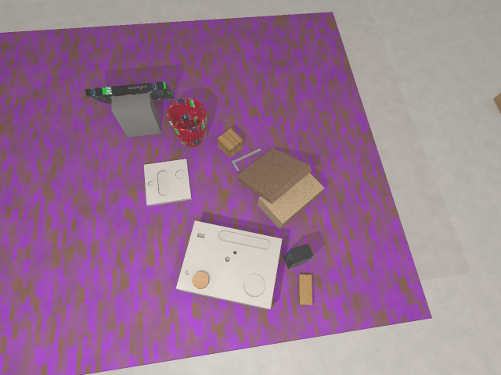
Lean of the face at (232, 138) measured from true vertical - 90 degrees
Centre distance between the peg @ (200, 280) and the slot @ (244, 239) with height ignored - 11.8 cm
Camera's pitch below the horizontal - 68 degrees
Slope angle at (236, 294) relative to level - 0 degrees
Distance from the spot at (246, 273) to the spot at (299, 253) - 11.3 cm
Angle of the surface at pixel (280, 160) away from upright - 56 degrees
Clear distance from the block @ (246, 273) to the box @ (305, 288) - 5.4 cm
